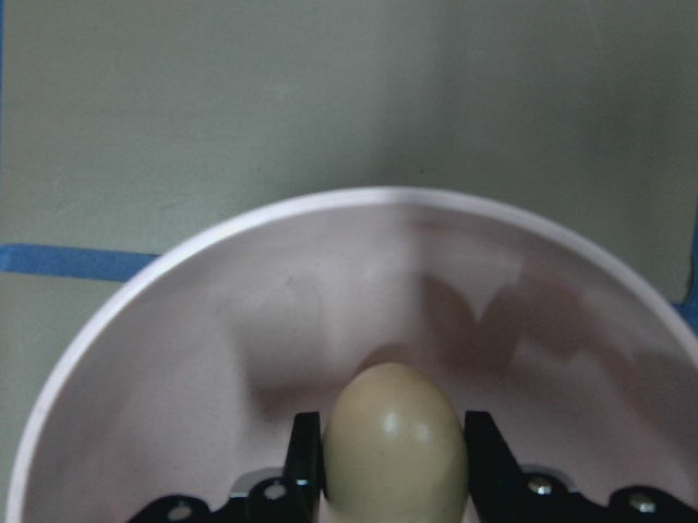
shallower of point 417,491 and point 398,19: Point 417,491.
which farther point 384,435 or point 133,62: Point 133,62.
point 356,233 compared to point 420,28, nearer: Point 356,233.
point 633,144 camera distance: 16 centimetres.
